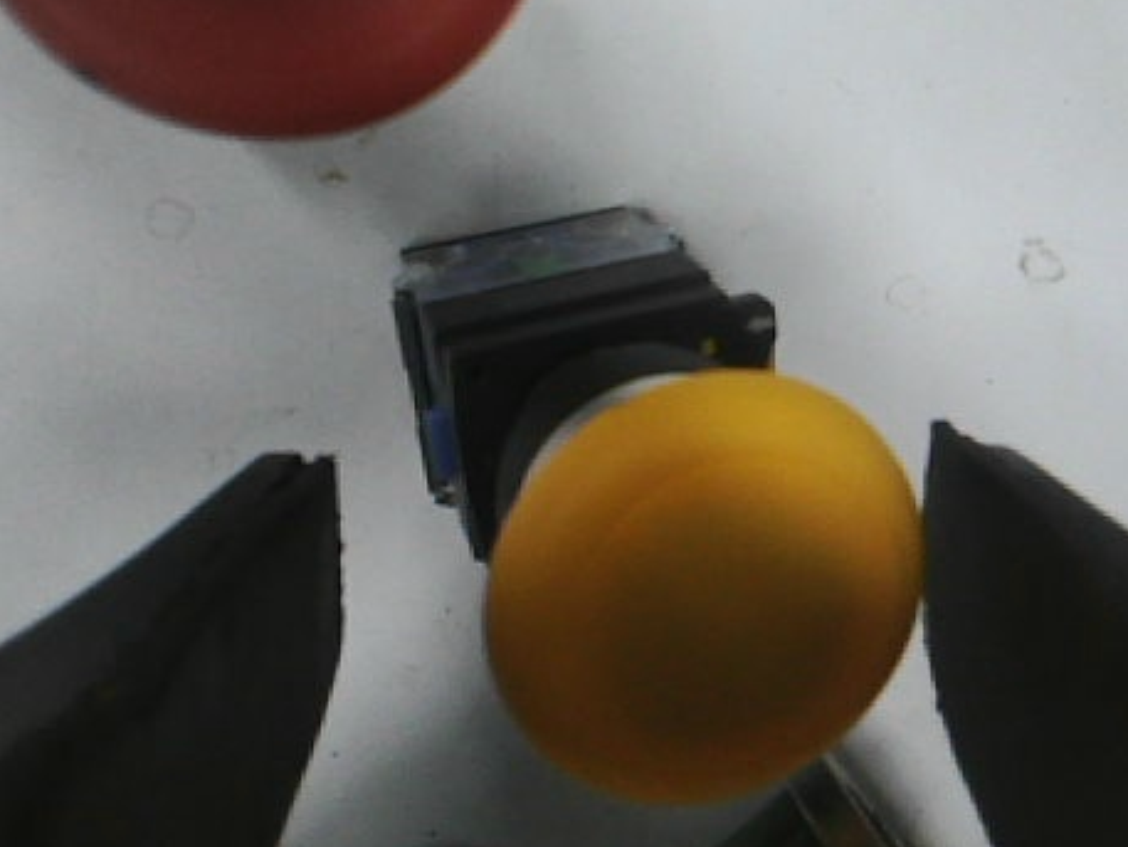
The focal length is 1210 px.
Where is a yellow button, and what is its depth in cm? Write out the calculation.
Position in the image: (704, 591)
Endpoints: (543, 750), (867, 425)
Apparent size = √((867 - 543)² + (750 - 425)²) = 459 px
True size ≈ 3.8 cm
Depth = focal length × true size / apparent size = 1210 × 3.8 / 459 = 10.0 cm
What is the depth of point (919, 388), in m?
0.194
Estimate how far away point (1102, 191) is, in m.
0.196
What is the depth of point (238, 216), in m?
0.157
